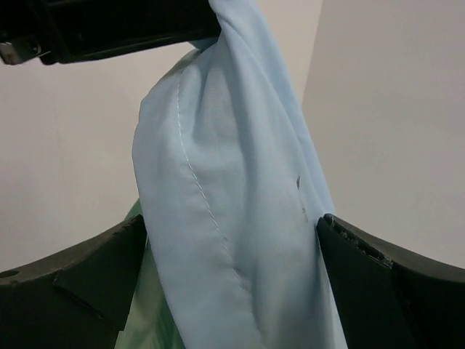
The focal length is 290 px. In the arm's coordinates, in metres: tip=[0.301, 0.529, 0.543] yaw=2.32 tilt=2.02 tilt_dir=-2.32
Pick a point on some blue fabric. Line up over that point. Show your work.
Blue fabric: pixel (235, 194)
Spot straight below the gripper: (232, 221)
Gap right in the image ~ -0.002 m
Gap up in the image ~ -0.017 m, after correcting for the viewing angle (in raw pixels, the point is above the landing spot)
Image right, in the arm's axes = (cos(yaw), sin(yaw)) = (cos(2.32), sin(2.32)) = (-0.681, 0.732)
Image up, in the arm's axes = (-sin(yaw), cos(yaw)) = (-0.732, -0.681)
Move = gap right * image right + gap up * image up = -0.002 * (-0.681, 0.732) + (-0.017) * (-0.732, -0.681) = (0.014, 0.010) m
Goal = tip + move = (0.301, 0.529) + (0.014, 0.010) = (0.315, 0.539) m
Length of the move = sqrt(0.014**2 + 0.010**2) = 0.017 m
Lined up before moving (within 0.02 m)? 0.017 < 0.02, so yes
